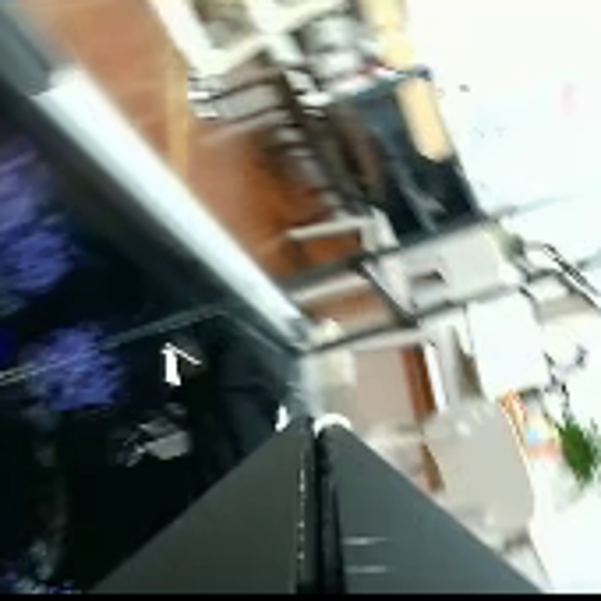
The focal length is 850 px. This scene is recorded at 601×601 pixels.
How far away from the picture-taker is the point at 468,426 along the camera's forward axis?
9.753 feet

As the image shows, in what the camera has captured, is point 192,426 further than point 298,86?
No

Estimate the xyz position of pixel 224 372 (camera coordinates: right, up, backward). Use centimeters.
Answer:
(-9.9, -9.4, -110.0)

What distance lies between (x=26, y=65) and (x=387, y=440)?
8.271ft

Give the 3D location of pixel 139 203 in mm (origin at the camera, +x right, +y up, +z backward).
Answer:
(-192, 116, -1007)

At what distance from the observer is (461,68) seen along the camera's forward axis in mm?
3488

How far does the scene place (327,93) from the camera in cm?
343.9

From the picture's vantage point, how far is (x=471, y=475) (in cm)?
296.0

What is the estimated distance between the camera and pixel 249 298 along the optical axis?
1.262 metres

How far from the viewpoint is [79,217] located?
0.865 meters

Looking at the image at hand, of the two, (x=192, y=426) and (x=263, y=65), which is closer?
(x=192, y=426)

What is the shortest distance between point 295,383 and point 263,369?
12.0cm

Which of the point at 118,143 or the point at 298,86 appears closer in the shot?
the point at 118,143

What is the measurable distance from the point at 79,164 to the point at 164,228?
0.187m

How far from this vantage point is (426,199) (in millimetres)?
3604

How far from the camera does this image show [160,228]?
104.3cm

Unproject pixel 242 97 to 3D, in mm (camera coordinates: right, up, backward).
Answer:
(-234, 816, -3397)

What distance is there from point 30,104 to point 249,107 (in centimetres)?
264.2

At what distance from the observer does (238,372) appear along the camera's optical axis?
1.141 metres

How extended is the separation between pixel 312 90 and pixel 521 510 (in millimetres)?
1803

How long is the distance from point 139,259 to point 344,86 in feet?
8.588
